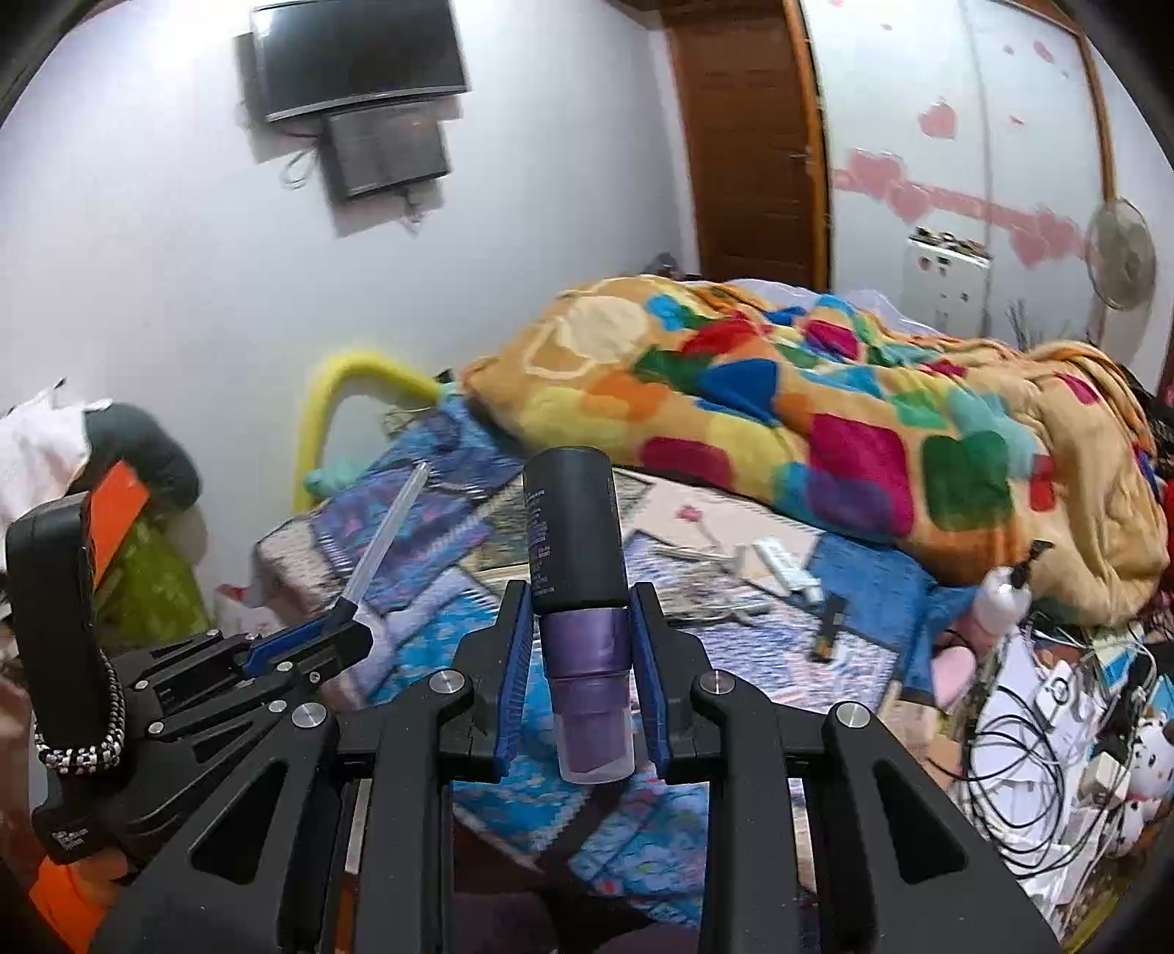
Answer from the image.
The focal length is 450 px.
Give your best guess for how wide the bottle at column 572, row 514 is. Around 2.2cm, I'd say.
